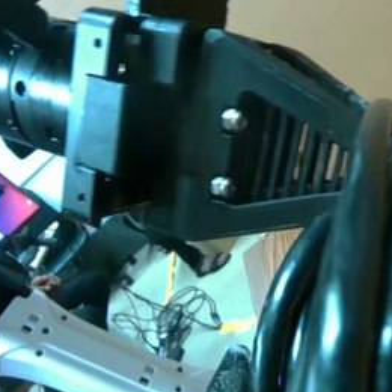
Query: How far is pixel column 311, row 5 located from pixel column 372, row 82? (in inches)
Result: 7.3
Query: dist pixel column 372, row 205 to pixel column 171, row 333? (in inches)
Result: 117.5
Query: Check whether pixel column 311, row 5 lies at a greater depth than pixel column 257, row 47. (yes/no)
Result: yes
